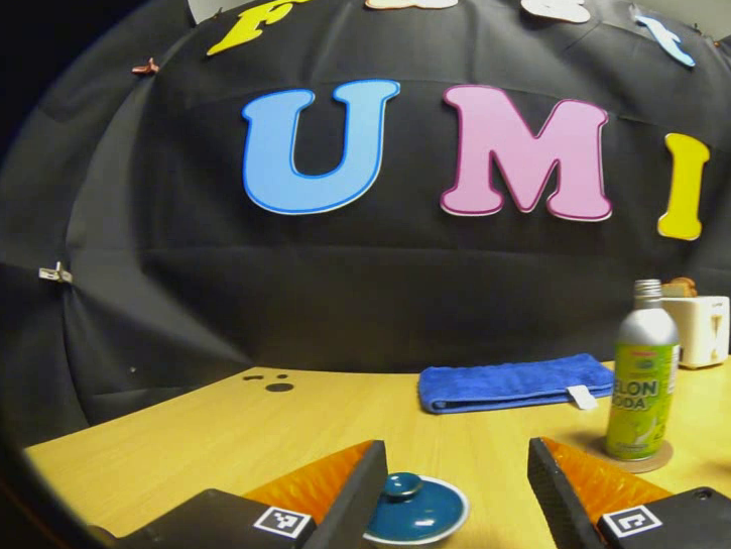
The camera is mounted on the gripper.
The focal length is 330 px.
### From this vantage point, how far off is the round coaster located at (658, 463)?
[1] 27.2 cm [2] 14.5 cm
[2] 14.5 cm

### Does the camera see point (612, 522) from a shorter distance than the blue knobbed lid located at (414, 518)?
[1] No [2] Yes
[2] Yes

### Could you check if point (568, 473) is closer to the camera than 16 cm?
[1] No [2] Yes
[2] Yes

